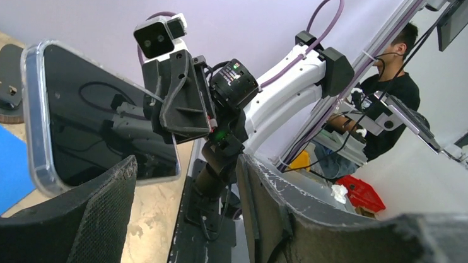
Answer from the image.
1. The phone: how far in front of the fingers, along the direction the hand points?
0.5 centimetres
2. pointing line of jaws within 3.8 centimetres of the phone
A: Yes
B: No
B
